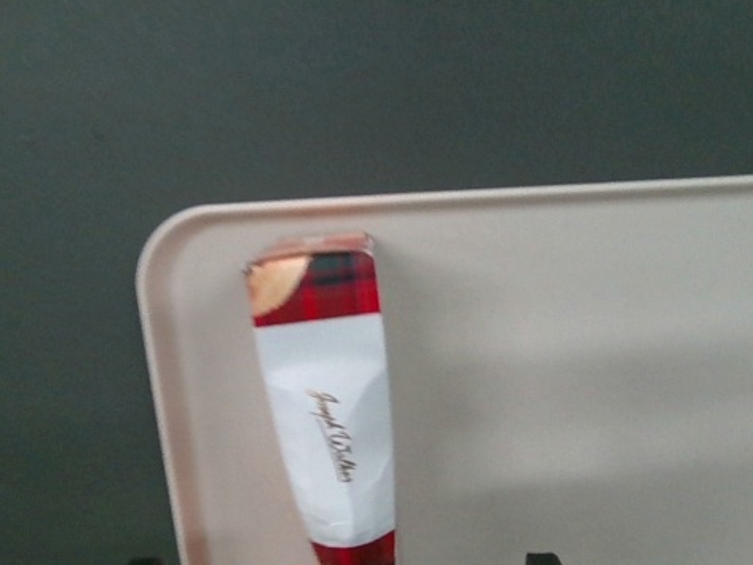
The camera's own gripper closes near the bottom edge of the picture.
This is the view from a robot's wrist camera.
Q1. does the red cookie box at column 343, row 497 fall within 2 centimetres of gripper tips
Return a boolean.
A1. false

